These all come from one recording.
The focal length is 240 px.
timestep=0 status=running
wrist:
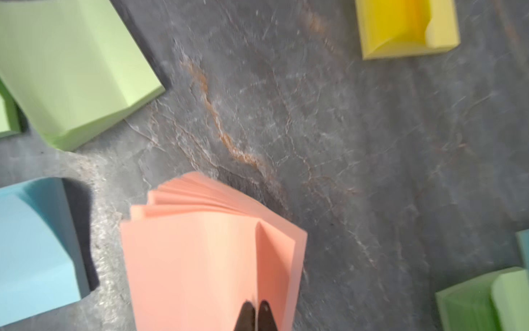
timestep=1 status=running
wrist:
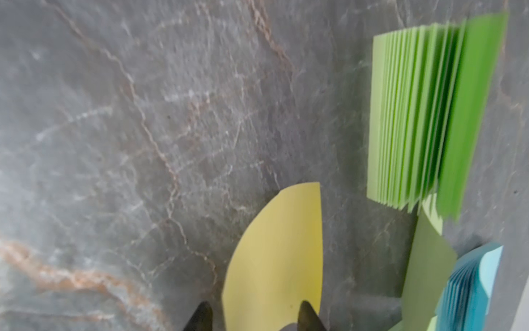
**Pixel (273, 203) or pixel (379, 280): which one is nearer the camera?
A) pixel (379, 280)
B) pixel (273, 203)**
B)

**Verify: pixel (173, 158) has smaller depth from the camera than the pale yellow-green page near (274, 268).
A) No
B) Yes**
B)

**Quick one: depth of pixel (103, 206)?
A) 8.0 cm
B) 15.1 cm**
A)

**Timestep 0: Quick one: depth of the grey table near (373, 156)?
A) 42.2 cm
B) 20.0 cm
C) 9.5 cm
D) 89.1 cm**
B)

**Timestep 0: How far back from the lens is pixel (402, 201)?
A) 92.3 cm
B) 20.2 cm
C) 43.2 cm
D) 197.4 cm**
B)

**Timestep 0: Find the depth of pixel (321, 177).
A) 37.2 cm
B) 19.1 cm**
B)

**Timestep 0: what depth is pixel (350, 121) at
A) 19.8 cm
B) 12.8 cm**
A)

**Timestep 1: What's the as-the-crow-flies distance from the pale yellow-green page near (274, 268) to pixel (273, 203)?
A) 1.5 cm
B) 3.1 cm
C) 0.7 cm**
B)

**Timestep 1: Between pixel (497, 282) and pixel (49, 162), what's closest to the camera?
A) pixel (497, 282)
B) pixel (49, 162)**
B)

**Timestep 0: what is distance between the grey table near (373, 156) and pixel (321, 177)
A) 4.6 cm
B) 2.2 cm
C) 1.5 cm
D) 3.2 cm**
A)

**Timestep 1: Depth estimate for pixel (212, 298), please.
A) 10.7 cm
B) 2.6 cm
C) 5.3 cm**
A)

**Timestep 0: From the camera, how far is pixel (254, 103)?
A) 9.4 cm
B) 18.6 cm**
B)

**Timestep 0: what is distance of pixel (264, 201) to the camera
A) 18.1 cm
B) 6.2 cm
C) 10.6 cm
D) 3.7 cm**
A)

